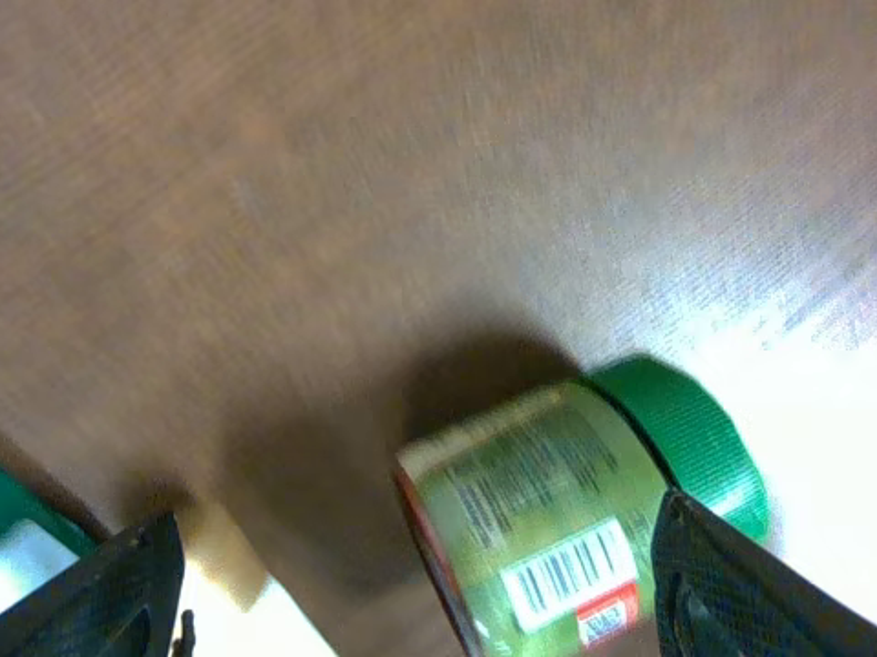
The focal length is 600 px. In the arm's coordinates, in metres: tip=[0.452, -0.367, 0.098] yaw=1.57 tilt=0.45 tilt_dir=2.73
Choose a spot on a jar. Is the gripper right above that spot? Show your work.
Jar: pixel (550, 521)
Where the gripper would land: (341, 417)
Offset right in the picture ≈ 0.045 m
Offset up in the picture ≈ -0.013 m
Picture right, in the arm's axes = (cos(yaw), sin(yaw)) = (cos(1.57), sin(1.57)) = (0.001, 1.000)
Picture up, in the arm's axes = (-sin(yaw), cos(yaw)) = (-1.000, 0.001)
Move = offset right · picture right + offset up · picture up = 0.045 · (0.001, 1.000) + (-0.013) · (-1.000, 0.001) = (0.013, 0.045) m
New position = tip + move = (0.452, -0.367) + (0.013, 0.045) = (0.465, -0.322) m
Distance to move = √(0.013² + 0.045²) = 0.047 m
Lined up (within 0.02 m)? 0.047 ≥ 0.02, so no
